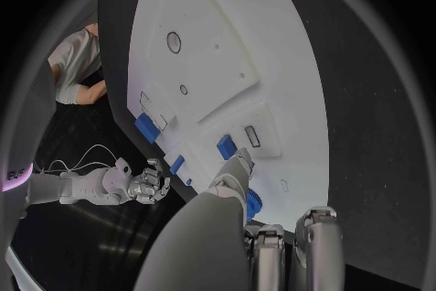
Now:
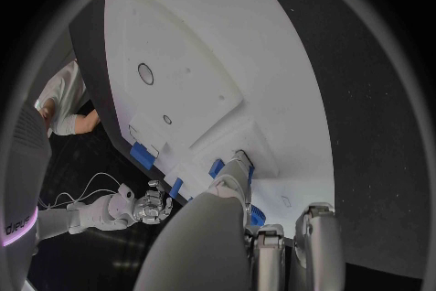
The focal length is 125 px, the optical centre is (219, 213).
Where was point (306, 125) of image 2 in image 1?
[309, 111]
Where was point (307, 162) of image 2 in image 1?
[307, 145]
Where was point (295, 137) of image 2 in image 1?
[299, 121]
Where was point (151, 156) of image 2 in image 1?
[156, 129]
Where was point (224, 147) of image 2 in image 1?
[234, 123]
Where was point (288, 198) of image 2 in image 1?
[287, 181]
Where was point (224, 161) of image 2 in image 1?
[232, 138]
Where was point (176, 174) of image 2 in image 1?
[179, 151]
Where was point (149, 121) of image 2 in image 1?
[163, 91]
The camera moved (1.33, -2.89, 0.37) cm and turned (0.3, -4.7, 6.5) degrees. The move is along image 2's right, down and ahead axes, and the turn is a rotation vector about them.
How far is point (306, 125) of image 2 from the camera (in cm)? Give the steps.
In image 1: (309, 111)
Lens distortion: too large to triangulate
Estimated depth ≈ 6.8 cm
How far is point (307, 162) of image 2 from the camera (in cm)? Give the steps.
In image 1: (307, 145)
Lens distortion: too large to triangulate
Estimated depth ≈ 8.9 cm
